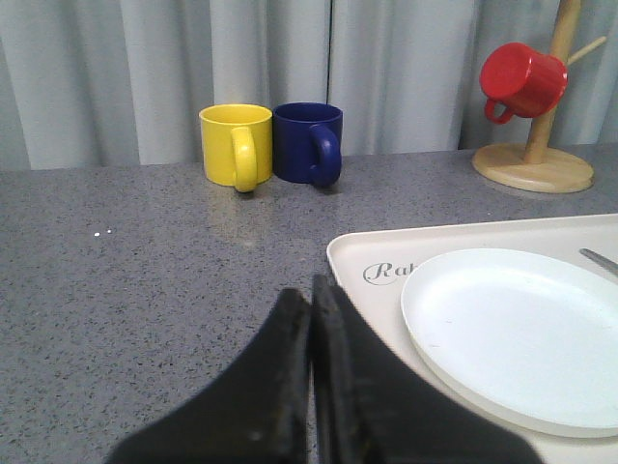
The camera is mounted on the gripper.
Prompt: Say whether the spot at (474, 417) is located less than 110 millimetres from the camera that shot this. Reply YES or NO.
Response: YES

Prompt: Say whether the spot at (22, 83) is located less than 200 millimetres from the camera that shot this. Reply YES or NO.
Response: NO

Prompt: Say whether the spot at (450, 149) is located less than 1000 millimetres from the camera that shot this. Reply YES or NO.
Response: YES

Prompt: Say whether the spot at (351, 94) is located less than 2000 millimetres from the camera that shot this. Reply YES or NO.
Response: YES

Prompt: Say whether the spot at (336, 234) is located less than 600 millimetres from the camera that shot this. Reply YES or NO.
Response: YES

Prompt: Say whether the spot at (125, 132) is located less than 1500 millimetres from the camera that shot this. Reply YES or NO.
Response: YES

